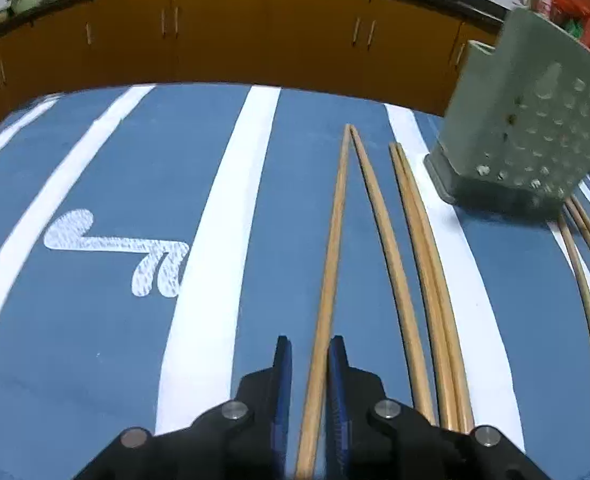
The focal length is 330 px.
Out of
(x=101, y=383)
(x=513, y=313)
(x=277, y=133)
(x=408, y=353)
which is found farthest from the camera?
(x=277, y=133)

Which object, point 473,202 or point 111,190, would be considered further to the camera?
point 473,202

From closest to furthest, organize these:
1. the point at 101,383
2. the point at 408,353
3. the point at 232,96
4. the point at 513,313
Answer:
the point at 101,383 → the point at 408,353 → the point at 513,313 → the point at 232,96

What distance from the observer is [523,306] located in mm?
157

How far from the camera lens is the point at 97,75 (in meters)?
1.186

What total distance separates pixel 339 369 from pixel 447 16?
1408mm

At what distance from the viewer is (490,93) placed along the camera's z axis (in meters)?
0.154

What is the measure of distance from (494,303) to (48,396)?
229 millimetres

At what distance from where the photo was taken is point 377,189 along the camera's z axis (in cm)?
20.4

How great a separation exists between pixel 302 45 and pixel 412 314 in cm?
128.9

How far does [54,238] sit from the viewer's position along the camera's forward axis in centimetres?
15.6

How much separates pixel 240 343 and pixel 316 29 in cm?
129.6

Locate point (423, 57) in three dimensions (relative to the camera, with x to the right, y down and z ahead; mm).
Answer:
(515, -766, 1127)

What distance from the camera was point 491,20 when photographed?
933mm

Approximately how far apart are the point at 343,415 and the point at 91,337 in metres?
0.113

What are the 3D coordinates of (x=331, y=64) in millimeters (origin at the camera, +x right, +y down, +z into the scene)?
(140, -723, 1202)

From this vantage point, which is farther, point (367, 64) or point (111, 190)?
point (367, 64)

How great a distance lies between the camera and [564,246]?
202 millimetres

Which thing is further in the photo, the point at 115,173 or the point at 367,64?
the point at 367,64

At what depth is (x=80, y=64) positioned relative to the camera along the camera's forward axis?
1127 millimetres

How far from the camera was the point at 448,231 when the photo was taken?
19.1cm

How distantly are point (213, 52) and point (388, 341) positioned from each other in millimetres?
1368

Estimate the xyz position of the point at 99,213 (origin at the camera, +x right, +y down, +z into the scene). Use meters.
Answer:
(-0.117, -0.018, 0.171)
